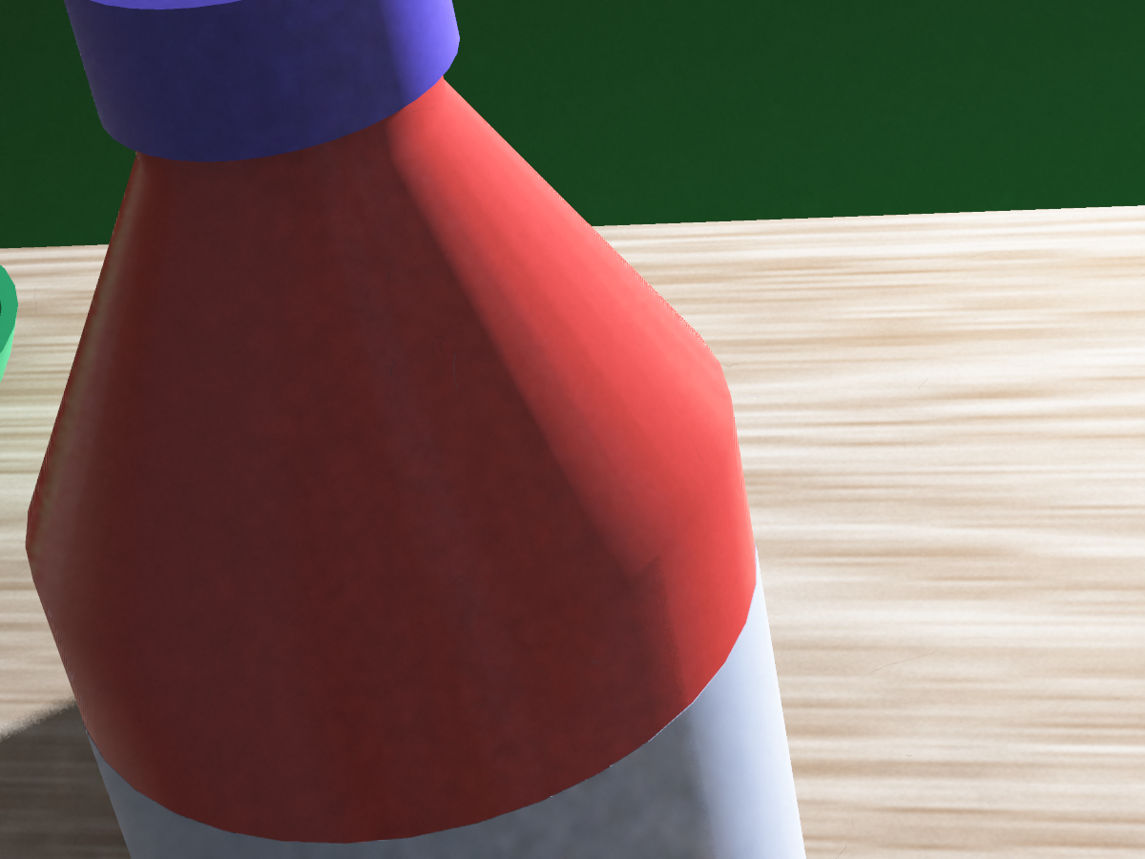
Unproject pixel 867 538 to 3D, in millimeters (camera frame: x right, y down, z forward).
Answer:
(46, 17, 406)

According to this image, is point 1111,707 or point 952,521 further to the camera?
point 952,521

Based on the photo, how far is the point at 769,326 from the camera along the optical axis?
461mm

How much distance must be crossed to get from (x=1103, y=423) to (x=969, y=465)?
2.3 centimetres

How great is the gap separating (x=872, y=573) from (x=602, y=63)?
8.996ft

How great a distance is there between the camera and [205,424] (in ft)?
0.69

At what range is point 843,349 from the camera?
0.45 m

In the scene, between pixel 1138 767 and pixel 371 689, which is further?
pixel 1138 767

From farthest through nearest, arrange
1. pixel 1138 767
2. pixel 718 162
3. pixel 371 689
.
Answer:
pixel 718 162 > pixel 1138 767 > pixel 371 689

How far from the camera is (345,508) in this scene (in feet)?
0.68

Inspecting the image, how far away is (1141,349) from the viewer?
436mm

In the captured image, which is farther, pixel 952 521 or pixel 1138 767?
pixel 952 521

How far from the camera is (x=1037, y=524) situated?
0.40 metres

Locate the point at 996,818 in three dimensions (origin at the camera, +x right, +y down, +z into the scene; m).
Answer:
(0.057, 0.052, 0.352)

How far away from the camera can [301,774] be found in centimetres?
21.4

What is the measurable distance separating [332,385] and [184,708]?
3.0 cm

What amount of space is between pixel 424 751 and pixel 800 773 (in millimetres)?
160

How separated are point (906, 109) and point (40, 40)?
1.21 metres

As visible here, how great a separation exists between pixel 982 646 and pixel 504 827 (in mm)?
175

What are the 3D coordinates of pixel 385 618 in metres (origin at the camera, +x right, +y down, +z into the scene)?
(-0.015, 0.015, 0.208)

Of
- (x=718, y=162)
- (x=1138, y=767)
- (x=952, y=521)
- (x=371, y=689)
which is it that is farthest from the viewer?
(x=718, y=162)

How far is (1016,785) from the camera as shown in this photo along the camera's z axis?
0.36 meters

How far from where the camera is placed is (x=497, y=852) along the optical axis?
0.22 meters
